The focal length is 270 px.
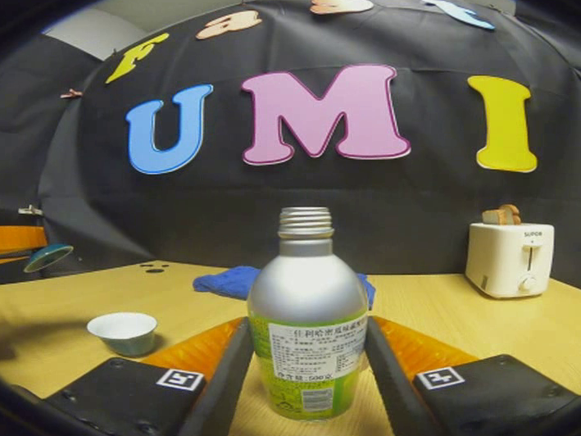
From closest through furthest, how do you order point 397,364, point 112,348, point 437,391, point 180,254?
point 437,391
point 397,364
point 112,348
point 180,254

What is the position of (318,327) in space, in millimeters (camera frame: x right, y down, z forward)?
(13, 60, 115)

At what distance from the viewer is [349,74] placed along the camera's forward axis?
0.50 metres

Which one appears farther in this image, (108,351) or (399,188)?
(399,188)

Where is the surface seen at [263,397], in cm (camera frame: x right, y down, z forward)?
(-2.7, 17.8, 17.8)

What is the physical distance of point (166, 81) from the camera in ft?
1.97

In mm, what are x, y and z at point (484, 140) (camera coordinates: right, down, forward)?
(437, -207, 448)

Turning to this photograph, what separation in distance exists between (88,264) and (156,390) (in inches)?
34.54

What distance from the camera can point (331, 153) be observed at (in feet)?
1.81

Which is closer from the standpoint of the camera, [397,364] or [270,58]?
[397,364]

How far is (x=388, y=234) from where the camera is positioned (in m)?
0.56

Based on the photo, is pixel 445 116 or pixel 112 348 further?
pixel 445 116

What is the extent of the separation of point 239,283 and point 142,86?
72.7 cm

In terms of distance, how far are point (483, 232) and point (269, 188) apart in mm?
485

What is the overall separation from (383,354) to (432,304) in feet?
1.21

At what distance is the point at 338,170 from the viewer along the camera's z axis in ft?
1.83

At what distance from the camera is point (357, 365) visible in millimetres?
129

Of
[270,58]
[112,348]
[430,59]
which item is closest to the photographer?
[112,348]

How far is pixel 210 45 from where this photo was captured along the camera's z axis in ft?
1.86

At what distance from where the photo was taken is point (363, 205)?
1.849 feet

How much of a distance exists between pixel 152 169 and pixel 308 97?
0.46 metres

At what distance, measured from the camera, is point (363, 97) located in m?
0.51

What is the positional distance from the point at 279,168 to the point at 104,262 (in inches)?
27.01
